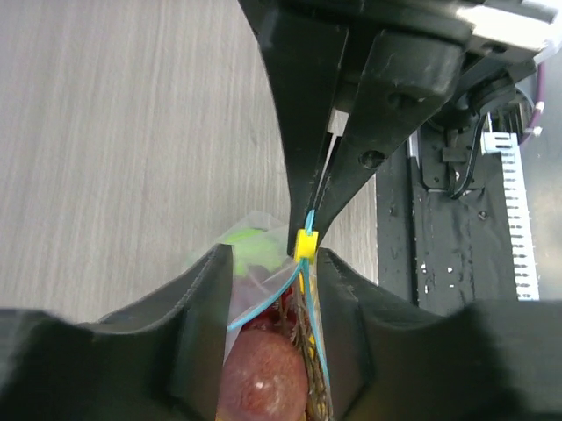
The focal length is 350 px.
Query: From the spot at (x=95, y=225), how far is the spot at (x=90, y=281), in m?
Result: It's about 0.067 m.
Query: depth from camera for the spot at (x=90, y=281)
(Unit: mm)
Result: The spot at (x=90, y=281) sits about 401 mm away.
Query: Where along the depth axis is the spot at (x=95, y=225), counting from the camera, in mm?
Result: Depth: 417 mm.
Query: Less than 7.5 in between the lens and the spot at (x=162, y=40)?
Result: No.
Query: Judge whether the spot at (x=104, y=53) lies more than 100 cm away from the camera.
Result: No.
